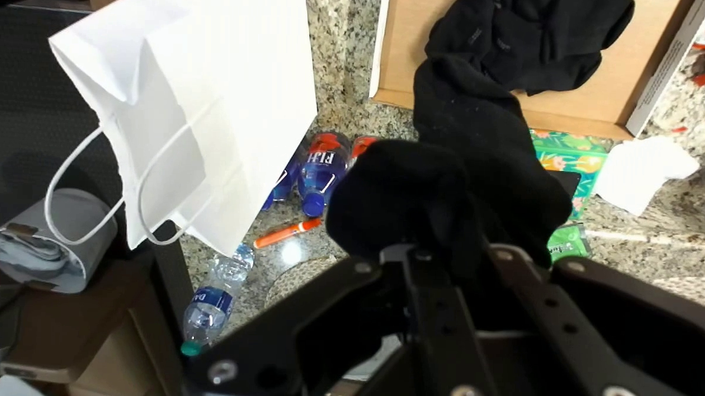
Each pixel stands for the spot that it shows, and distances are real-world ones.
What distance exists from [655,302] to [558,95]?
0.616m

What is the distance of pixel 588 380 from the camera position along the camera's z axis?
0.071 meters

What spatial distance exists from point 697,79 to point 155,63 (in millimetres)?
702

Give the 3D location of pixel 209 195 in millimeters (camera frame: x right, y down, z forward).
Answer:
(-134, -3, 409)

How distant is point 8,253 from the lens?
189.5 cm

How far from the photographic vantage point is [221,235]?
44.5cm

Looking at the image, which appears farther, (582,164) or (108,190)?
(108,190)

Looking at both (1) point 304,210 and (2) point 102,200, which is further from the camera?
(2) point 102,200

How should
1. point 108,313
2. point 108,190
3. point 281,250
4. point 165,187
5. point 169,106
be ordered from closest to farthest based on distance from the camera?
point 169,106 → point 165,187 → point 281,250 → point 108,313 → point 108,190

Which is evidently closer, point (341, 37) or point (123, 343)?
point (341, 37)

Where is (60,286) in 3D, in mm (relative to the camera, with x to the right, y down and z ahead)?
(-1312, 398, 1983)

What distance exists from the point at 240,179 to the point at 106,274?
2.033 meters

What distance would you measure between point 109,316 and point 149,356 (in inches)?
17.43

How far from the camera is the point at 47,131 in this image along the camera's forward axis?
6.329 ft

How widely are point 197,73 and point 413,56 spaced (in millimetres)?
363

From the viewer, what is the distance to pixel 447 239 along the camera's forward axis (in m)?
0.134

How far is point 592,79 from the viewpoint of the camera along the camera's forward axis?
62.3cm

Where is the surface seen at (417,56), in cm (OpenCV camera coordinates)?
(9.7, -21.0, 63.8)

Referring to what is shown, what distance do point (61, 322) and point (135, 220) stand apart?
72.44 inches

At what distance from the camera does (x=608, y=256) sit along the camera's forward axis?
672mm

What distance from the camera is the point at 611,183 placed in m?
0.705

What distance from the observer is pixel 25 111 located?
1881 mm

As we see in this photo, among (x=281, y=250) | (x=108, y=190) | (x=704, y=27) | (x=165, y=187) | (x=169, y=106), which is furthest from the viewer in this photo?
(x=108, y=190)
